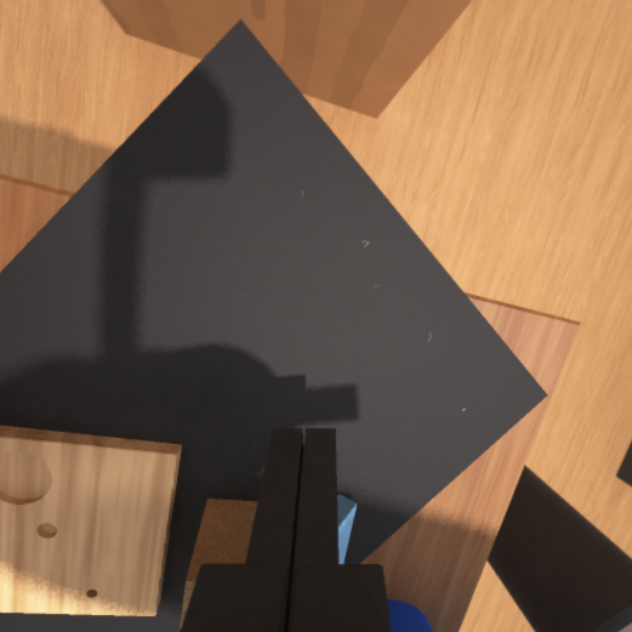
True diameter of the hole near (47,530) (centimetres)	0.8
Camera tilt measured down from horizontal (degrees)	77
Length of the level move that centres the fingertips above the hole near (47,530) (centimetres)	12.7
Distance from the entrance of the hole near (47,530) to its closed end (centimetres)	0.3
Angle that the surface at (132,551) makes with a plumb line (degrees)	90
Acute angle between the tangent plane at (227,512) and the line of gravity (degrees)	0
